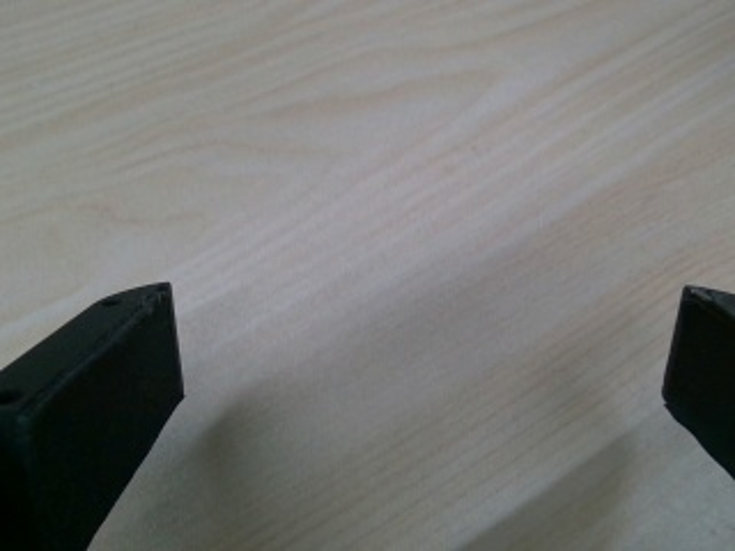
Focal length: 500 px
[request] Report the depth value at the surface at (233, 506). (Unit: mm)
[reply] The camera is 101 millimetres from the surface at (233, 506).
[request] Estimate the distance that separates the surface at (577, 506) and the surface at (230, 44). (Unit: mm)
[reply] That's roughly 162 millimetres.
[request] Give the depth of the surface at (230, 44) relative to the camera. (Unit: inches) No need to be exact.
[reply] Maybe 6 inches.
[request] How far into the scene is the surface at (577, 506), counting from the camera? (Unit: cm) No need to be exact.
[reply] 10 centimetres, roughly.
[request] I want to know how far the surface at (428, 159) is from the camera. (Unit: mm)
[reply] Estimated at 139 millimetres.
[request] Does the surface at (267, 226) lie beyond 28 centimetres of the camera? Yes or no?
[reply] No
